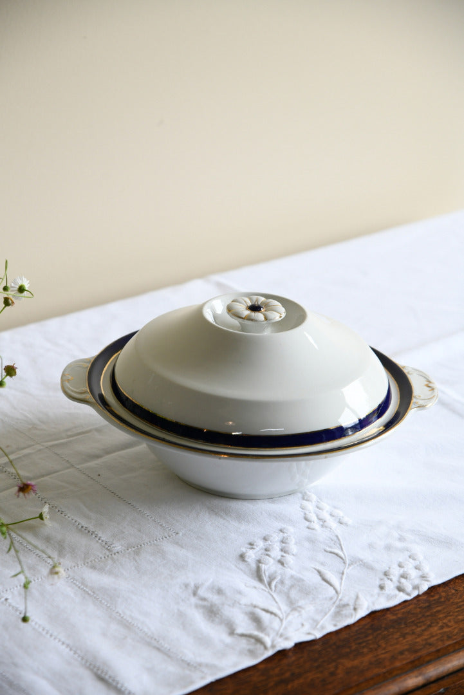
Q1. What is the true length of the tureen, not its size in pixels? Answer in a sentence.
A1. It comes to about 26.6 cm.

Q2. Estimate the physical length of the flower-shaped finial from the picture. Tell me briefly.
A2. close to 4.3 cm

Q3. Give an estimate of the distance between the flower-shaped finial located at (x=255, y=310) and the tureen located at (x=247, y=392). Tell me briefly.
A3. Around 8.7 cm.

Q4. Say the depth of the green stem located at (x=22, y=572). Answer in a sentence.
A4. I'd estimate 70.7 cm.

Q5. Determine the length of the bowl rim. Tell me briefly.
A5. Looks like 22.0 cm.

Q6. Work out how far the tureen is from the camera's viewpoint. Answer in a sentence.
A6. It's about 75.1 cm away.

